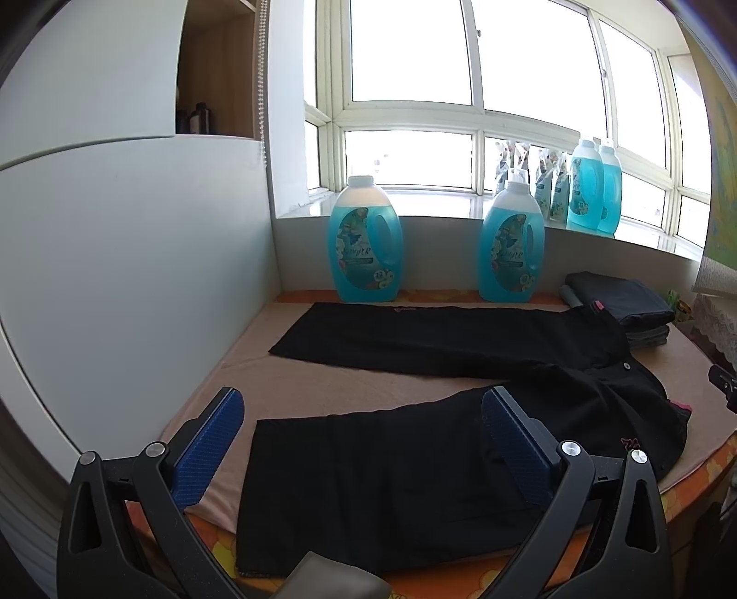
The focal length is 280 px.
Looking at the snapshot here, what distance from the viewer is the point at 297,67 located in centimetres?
56.2

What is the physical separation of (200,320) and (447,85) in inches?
53.05

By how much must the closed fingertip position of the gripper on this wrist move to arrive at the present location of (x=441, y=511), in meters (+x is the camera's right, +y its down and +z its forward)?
(0.066, 0.146, 0.059)

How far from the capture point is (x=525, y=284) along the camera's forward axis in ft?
1.750

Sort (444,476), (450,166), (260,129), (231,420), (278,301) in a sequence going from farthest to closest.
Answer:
(450,166)
(278,301)
(260,129)
(444,476)
(231,420)

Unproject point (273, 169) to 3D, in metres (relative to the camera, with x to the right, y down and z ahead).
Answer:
(-0.194, -0.287, 0.526)

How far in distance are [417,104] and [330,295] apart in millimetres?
1000

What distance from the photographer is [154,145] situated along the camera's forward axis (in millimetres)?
223

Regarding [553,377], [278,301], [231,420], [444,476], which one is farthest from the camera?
[278,301]

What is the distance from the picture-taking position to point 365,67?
3.154ft

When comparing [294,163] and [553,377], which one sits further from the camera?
[294,163]

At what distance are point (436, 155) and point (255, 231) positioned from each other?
99.5cm

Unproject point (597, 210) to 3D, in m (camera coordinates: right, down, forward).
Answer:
(0.662, -0.267, 0.563)

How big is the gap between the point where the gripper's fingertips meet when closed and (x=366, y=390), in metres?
0.235

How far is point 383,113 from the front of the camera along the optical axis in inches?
40.92

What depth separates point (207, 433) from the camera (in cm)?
7.5

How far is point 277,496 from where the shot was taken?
20.8cm

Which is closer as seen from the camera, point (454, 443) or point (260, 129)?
point (454, 443)

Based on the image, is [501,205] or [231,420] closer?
[231,420]

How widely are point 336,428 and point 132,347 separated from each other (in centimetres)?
25.2

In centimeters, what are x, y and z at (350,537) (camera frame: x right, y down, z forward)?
(-1.2, 19.2, 17.2)

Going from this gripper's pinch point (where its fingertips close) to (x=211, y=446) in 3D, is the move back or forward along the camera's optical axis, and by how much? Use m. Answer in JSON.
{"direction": "back", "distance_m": 0.054}

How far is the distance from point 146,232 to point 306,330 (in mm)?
312

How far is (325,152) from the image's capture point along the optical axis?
1.109 meters

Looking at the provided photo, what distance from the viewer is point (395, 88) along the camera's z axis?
1.003 meters

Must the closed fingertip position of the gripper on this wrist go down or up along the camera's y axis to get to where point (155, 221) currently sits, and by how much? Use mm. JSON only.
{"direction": "up", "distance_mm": 134}

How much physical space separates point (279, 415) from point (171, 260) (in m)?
0.240
